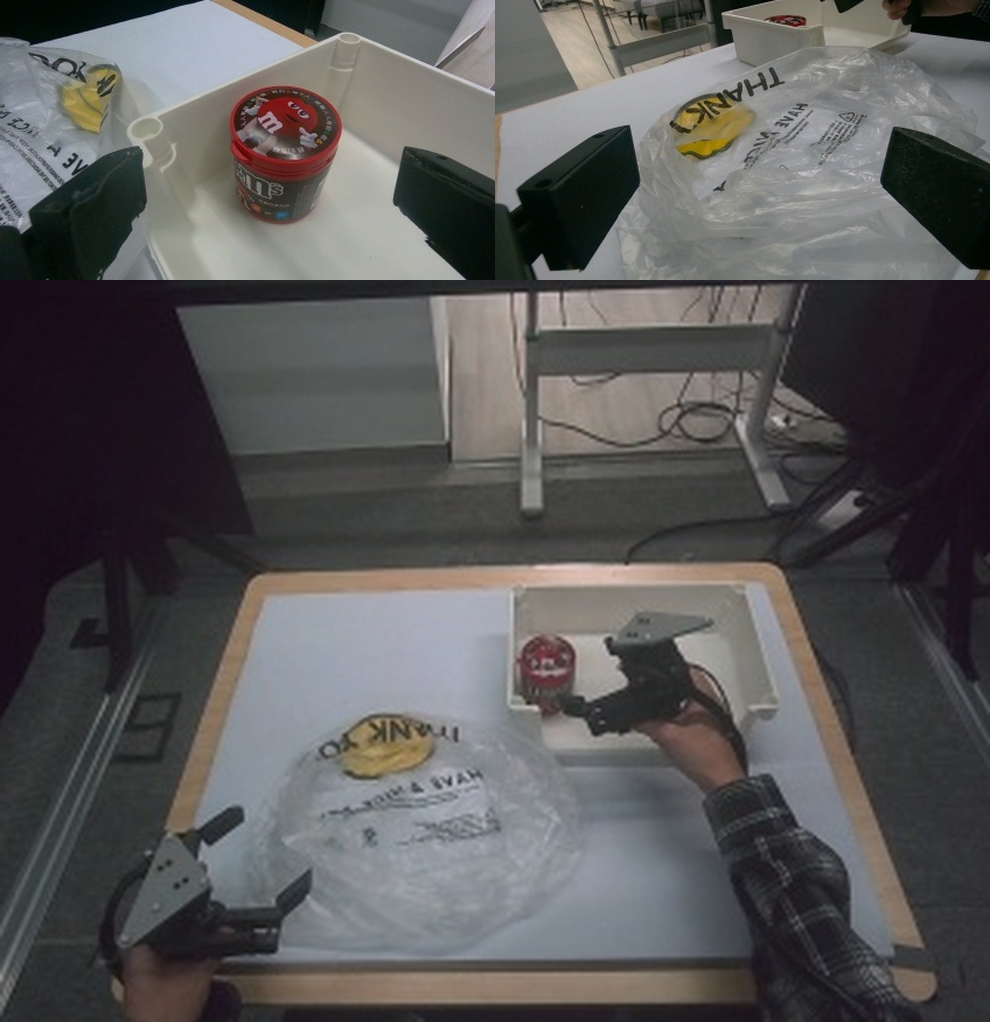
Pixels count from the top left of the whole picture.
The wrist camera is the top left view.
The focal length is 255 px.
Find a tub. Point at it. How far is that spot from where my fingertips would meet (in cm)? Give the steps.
Where the fingertips would meet: at (266, 154), depth ≈ 11.2 cm
Tub: at (286, 153), depth ≈ 13.0 cm
Ahead = object depth − fingertip depth = 13.0 − 11.2 = 1.8 cm
Right of the fingertips ≈ 1.1 cm
Down from the fingertips ≈ 0.0 cm
Straight-line distance = √(ahead² + right² + down²) = √(1.8² + 1.1² + 0.0²) = 2.1 cm
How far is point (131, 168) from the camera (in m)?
0.08
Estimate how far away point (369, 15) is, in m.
1.40
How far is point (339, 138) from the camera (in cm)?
13.7
